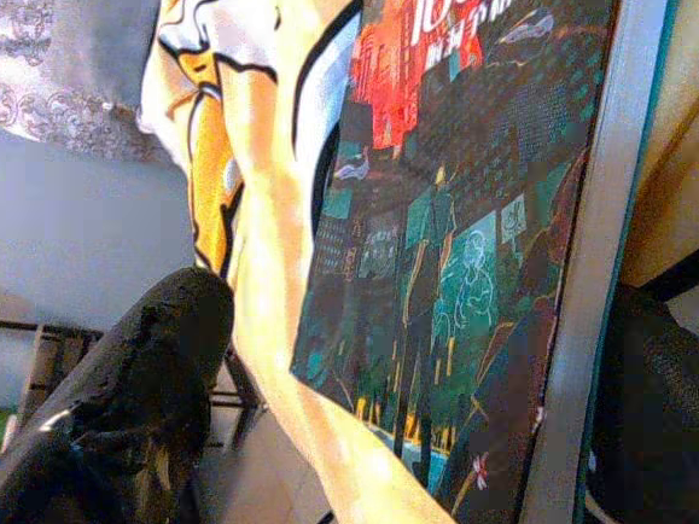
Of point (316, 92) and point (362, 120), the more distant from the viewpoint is point (316, 92).
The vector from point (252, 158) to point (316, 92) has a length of 5.6 cm.
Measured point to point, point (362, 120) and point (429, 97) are 4.5 cm apart.
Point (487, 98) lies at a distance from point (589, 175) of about 4.1 cm.
